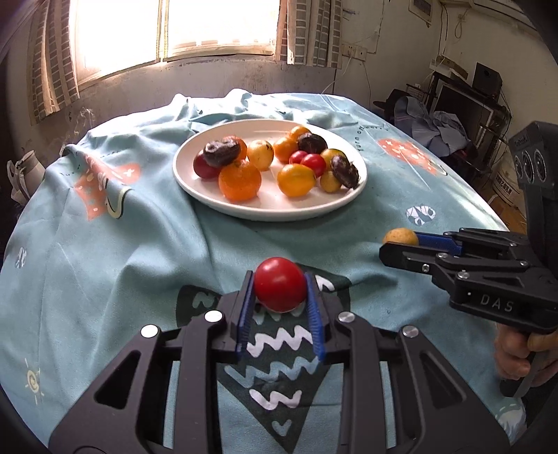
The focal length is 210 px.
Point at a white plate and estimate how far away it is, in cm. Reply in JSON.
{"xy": [262, 210], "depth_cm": 18.2}
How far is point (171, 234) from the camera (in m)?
0.163
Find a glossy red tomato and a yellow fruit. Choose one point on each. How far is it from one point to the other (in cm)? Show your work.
Glossy red tomato: pixel (279, 283), depth ≈ 10.6 cm
Yellow fruit: pixel (260, 150), depth ≈ 25.8 cm
Offset in the image plane ≈ 12.2 cm
Depth offset = 25.8 − 10.6 = 15.2 cm
Total distance = √(offset in the image plane² + depth offset²) = √(12.2² + 15.2²) = 19.5 cm
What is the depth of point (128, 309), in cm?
13.0
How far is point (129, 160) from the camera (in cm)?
26.2
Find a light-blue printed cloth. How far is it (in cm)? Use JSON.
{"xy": [111, 251], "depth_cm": 17.1}
